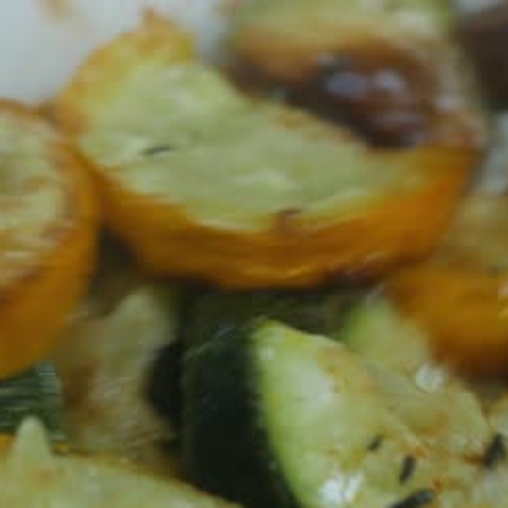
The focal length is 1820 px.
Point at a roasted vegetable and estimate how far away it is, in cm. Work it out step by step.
Location: (244, 173)
Endpoints: (56, 107), (433, 242)
Size in the image = √((433 − 56)² + (242 − 107)²) = 400 px
Real size ≈ 4.1 cm
Depth = focal length × real size / size in the image = 1820 × 4.1 / 400 = 18.7 cm
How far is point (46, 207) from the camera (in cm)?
17.3
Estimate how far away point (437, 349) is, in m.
0.189
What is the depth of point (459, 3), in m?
0.218
